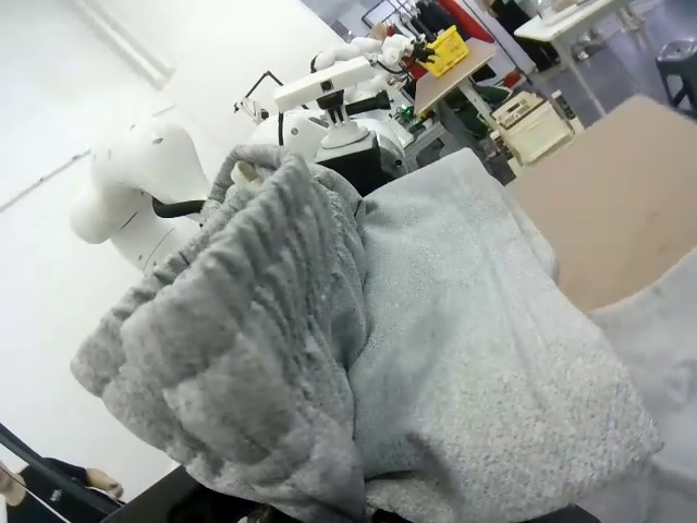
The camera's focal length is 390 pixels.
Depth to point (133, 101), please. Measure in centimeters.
368.1 centimeters, roughly.
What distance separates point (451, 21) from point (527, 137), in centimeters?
Around 249.7 centimeters.
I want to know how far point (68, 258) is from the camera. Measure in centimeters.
Roughly 261.2 centimeters.
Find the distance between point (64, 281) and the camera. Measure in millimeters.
I'd say 2521 millimeters.
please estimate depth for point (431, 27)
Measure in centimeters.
It's 337.7 centimeters away.
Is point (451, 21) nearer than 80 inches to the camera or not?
No
